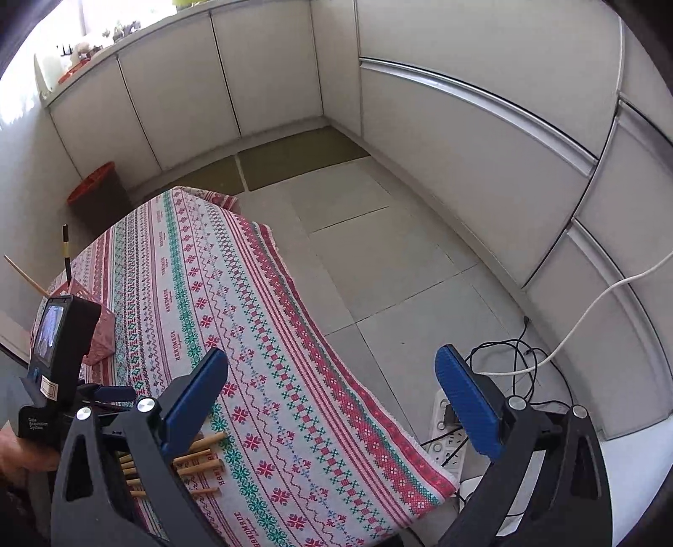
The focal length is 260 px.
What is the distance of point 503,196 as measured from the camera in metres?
0.412

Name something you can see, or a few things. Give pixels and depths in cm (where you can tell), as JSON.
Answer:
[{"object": "black stick", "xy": [66, 252]}, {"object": "red bin", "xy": [95, 185]}, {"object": "power strip", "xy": [450, 438], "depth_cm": 35.5}, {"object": "basket", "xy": [100, 336]}]

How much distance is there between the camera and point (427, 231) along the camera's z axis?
26.72 inches

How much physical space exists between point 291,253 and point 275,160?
54.2 centimetres

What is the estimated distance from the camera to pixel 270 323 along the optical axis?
0.862 feet

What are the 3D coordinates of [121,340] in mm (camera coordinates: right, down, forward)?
(-290, 86, 262)

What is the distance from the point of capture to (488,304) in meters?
0.528

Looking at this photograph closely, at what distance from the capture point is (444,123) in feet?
1.523

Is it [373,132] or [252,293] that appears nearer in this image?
[252,293]

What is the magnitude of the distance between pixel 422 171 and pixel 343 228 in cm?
27.7

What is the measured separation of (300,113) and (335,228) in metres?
0.723

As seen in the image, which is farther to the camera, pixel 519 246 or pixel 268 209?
pixel 268 209

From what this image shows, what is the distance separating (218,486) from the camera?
164 mm

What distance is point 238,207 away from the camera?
557 mm

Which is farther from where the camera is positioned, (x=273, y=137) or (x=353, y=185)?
(x=273, y=137)

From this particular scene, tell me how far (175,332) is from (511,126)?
1.958 feet

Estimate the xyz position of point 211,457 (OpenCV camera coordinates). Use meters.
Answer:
(-0.114, 0.169, 0.182)

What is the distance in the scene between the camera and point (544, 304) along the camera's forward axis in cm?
39.1
